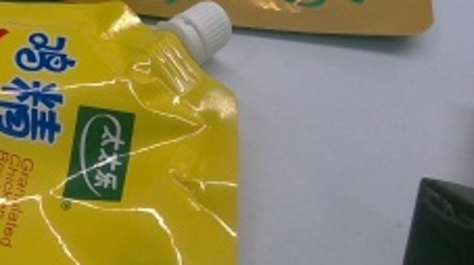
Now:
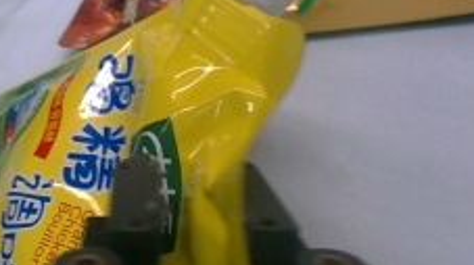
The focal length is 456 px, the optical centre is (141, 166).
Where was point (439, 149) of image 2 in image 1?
[261, 126]
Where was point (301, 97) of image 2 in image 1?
hidden
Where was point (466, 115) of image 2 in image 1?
[282, 104]
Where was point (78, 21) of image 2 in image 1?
out of view
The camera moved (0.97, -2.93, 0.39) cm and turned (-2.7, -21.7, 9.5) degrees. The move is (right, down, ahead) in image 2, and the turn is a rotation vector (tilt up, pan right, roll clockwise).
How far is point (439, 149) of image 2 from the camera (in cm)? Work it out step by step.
Same point in image 1: (261, 126)
Lens distortion: small
Corrected for the turn = (261, 126) rotated by (2.7, 21.7, -9.5) degrees = (466, 54)
Parallax in y = 54 - 149 = -95 px
Pixels from centre = 54 - 166 = -112 px
Depth = (focal length * move down - pixels from centre * move ahead) / parallax = (456 * (-2.93) - (-112) * 0.39) / (-95) = (-1336.08 - (-43.68)) / (-95) = -1292.4 / (-95) = 13.6 cm
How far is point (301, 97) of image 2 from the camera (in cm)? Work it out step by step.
Same point in image 1: hidden, so can't triangulate
Depth ≈ 16.8 cm
